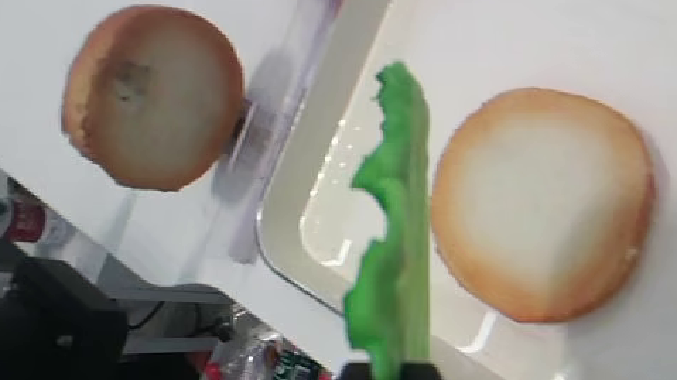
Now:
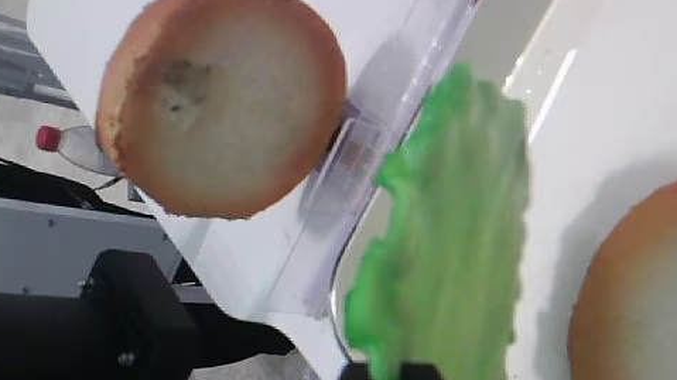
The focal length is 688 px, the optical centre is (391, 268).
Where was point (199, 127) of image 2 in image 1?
[142, 115]
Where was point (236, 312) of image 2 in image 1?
[166, 282]
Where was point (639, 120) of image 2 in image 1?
[454, 81]
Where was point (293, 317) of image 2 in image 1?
[218, 271]
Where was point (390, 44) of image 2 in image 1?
[274, 53]
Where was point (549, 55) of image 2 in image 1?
[391, 47]
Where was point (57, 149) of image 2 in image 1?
out of view
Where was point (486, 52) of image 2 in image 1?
[349, 48]
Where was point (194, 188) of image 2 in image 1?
[138, 164]
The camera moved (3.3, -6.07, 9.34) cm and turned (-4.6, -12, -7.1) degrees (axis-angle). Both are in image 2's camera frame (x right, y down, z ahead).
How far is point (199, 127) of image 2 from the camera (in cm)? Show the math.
In image 1: (142, 115)
Lens distortion: small
With the camera's turn undone = (142, 115) rotated by (4.6, 12, 7.1) degrees = (315, 44)
Shift in x = 315 - 199 = 116 px
Pixels from centre = 315 - 391 = -76 px
Depth = (focal length * move right - pixels from centre * move ahead) / shift = (688 * 3.3 - (-76) * 9.34) / 116 = (2270.4 - (-709.84)) / 116 = 2980.24 / 116 = 25.7 cm
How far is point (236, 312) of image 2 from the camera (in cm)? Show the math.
In image 1: (166, 282)
Lens distortion: small
With the camera's turn undone = (166, 282) rotated by (4.6, 12, 7.1) degrees = (320, 209)
Shift in y = 209 - 312 = -103 px
Pixels from centre = 209 - 268 = -59 px
Depth = (focal length * move down - pixels from centre * move ahead) / shift = (688 * (-6.07) - (-59) * 9.34) / (-103) = (-4176.16 - (-551.06)) / (-103) = -3625.1 / (-103) = 35.2 cm
